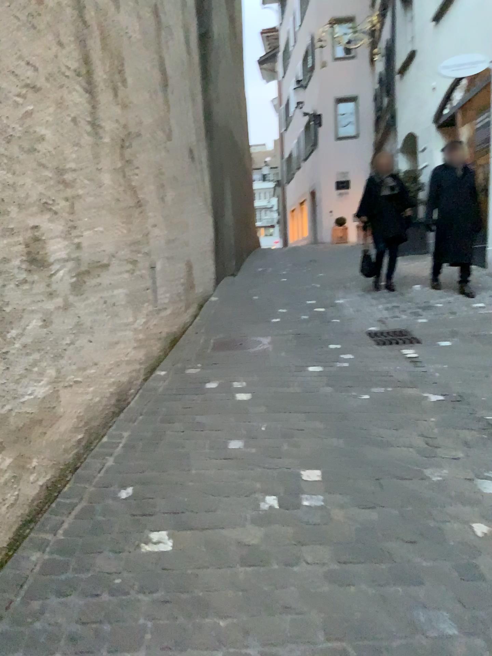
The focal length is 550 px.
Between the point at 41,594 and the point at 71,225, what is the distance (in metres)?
1.60

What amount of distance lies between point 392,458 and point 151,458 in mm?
1130

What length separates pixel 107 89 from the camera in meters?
3.30

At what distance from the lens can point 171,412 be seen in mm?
3168

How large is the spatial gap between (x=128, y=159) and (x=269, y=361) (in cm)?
174

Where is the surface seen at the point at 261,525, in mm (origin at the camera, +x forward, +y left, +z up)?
(2041, -62, -765)

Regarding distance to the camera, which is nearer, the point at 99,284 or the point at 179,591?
the point at 179,591

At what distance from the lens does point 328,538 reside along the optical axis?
6.44 feet

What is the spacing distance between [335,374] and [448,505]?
165 cm

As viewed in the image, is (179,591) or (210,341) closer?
(179,591)

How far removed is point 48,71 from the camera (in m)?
2.44

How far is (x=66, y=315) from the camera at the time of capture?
2496 mm

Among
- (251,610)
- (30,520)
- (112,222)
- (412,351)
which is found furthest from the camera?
(412,351)

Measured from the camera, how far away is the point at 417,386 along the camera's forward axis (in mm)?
3465

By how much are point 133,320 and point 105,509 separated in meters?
1.61

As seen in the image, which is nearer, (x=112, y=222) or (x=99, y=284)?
(x=99, y=284)

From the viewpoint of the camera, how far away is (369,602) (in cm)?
166

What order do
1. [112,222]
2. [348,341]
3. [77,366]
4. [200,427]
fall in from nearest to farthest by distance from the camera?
1. [77,366]
2. [200,427]
3. [112,222]
4. [348,341]

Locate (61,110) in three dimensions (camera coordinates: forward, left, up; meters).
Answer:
(2.55, 0.86, 0.98)

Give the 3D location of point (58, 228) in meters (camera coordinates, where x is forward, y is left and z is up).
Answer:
(2.46, 0.84, 0.42)

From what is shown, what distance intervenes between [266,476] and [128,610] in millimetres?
896

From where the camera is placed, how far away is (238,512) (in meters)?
2.13

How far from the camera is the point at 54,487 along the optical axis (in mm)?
2252
